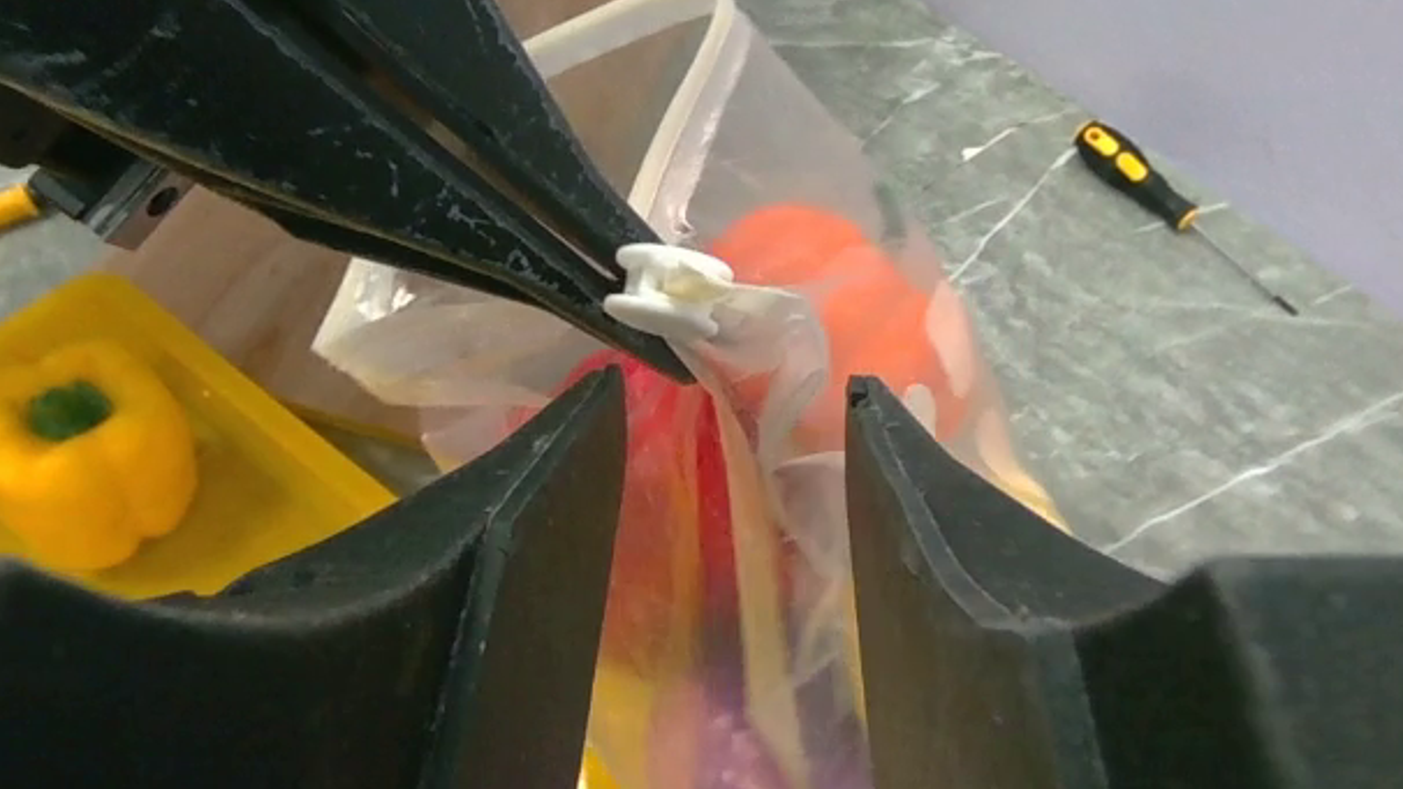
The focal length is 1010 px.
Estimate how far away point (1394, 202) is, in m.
0.524
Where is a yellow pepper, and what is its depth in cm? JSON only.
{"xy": [77, 443], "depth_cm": 36.7}
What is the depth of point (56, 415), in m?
0.372
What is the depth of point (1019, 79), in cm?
65.9
